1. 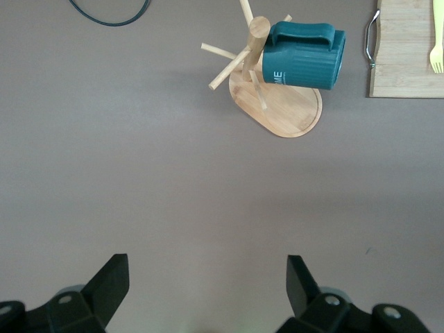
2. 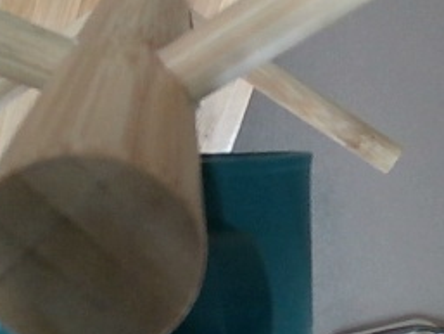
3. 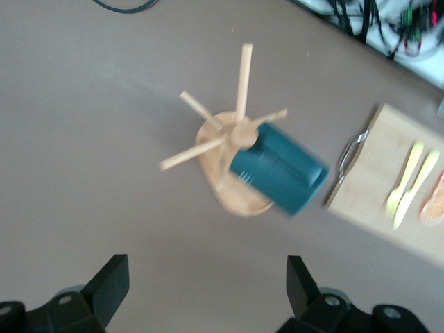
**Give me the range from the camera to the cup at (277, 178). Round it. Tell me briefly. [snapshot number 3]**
It's about 0.30 metres away.

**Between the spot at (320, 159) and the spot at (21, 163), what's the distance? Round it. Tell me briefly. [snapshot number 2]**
Somewhere around 0.33 metres.

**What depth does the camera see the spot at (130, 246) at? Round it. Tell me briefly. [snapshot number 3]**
The depth is 0.55 metres.

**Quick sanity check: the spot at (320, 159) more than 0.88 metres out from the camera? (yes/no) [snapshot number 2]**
No.

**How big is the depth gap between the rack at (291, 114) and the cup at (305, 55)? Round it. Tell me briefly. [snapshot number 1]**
It's 0.25 metres deeper.

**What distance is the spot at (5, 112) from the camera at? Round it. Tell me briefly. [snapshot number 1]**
Roughly 0.62 metres from the viewpoint.

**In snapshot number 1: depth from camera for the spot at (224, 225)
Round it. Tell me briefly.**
Roughly 0.65 metres from the viewpoint.

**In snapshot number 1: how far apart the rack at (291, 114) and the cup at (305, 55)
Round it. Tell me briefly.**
I get 0.25 metres.

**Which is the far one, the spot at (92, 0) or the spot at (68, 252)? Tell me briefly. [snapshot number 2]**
The spot at (92, 0) is the farther one.

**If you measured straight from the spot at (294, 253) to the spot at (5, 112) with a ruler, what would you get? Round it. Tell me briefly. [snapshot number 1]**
My estimate is 0.76 metres.

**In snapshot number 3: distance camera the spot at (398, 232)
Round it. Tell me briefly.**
Around 0.59 metres.

